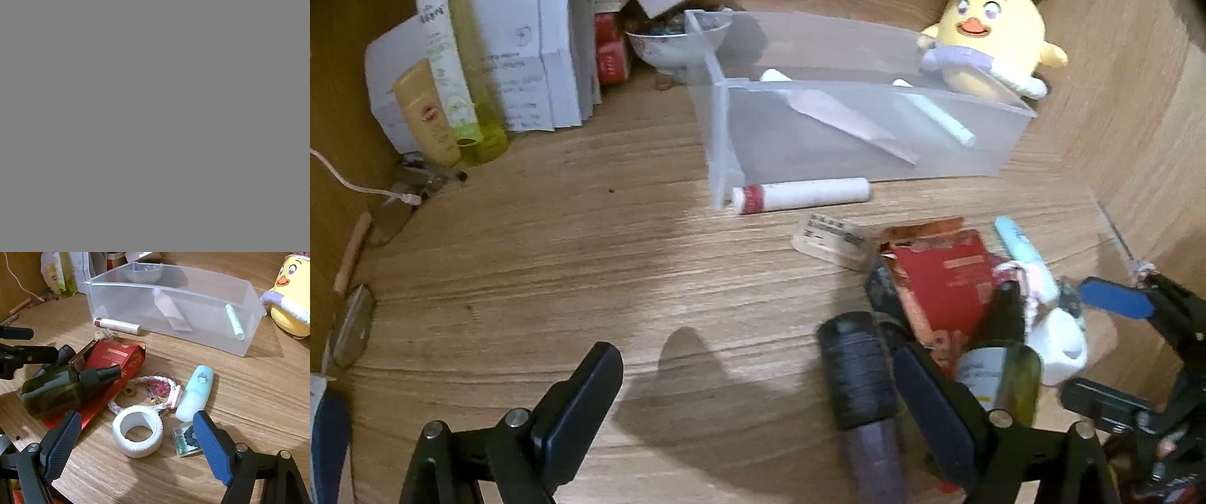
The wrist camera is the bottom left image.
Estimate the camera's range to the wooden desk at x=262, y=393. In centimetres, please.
~17.4 centimetres
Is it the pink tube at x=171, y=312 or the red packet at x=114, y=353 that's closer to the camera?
the red packet
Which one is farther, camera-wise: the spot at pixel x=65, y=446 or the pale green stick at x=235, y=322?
the pale green stick at x=235, y=322
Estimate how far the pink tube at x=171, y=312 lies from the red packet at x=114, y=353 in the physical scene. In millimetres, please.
~96 millimetres
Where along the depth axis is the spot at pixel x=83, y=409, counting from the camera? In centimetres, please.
~14.6 centimetres
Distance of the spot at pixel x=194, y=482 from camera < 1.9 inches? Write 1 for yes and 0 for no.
0
